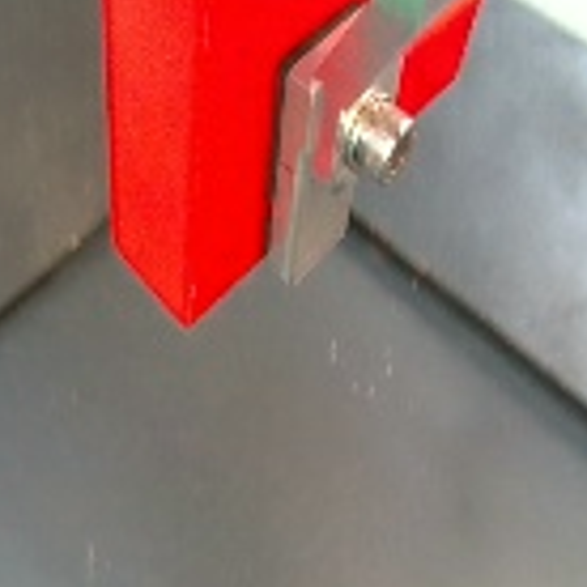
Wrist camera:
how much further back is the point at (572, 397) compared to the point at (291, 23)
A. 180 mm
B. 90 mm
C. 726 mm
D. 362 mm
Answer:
A. 180 mm
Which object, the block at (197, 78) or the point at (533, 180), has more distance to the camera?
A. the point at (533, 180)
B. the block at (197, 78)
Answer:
A. the point at (533, 180)
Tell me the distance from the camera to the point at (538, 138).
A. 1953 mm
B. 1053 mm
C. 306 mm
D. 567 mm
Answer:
C. 306 mm
